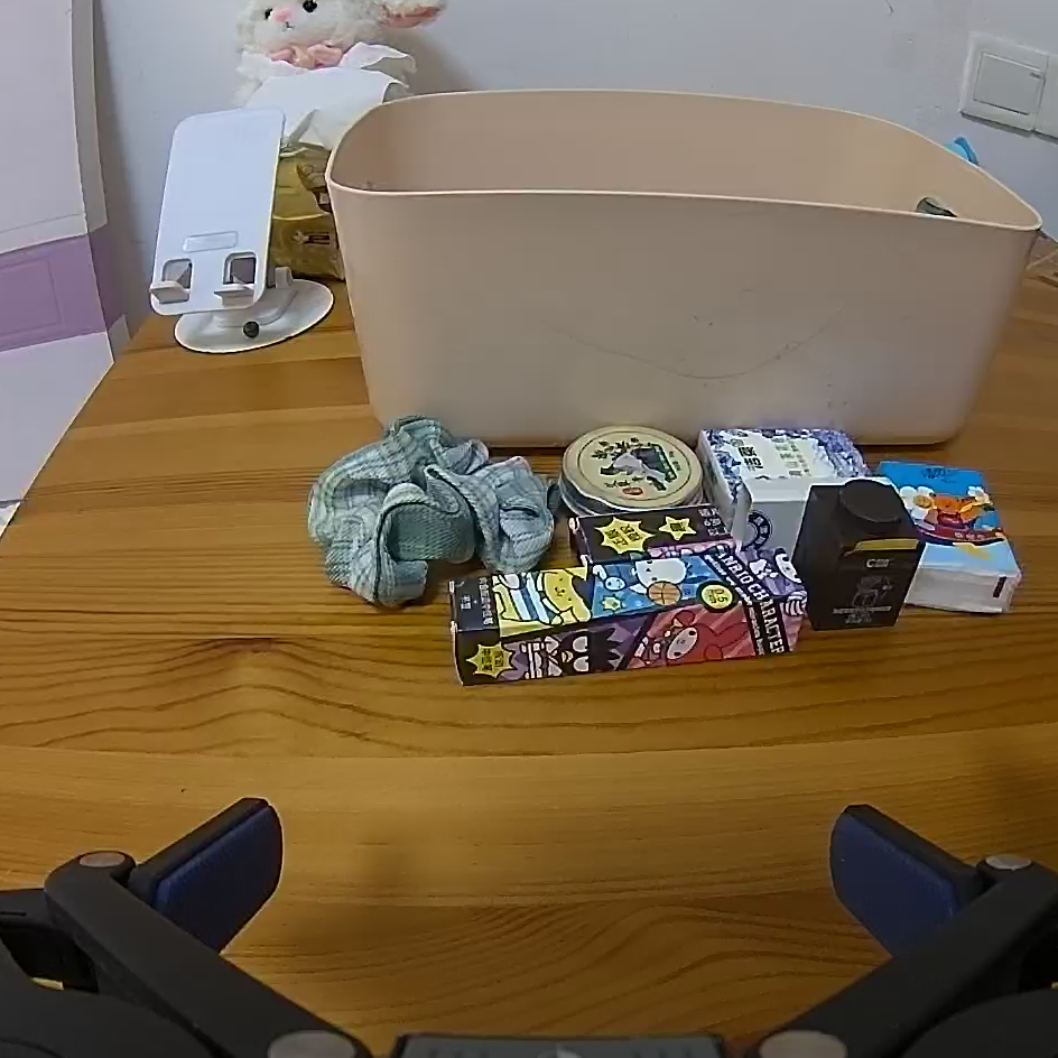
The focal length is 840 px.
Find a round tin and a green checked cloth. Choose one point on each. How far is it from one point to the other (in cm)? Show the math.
Round tin: pixel (631, 466), depth: about 30.4 cm
Green checked cloth: pixel (424, 517), depth: about 26.4 cm
Difference in the image plane: about 7.3 cm
Depth difference = 30.4 - 26.4 = 4.0 cm
Distance = sqrt(difference in the image plane^2 + depth difference^2) = sqrt(7.3^2 + 4.0^2) = 8.3 cm
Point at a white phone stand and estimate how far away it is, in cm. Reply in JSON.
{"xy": [222, 225], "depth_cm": 37.2}
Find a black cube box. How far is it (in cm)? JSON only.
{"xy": [855, 556], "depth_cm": 25.3}
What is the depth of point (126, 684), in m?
0.255
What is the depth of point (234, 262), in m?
0.377
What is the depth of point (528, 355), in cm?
30.1
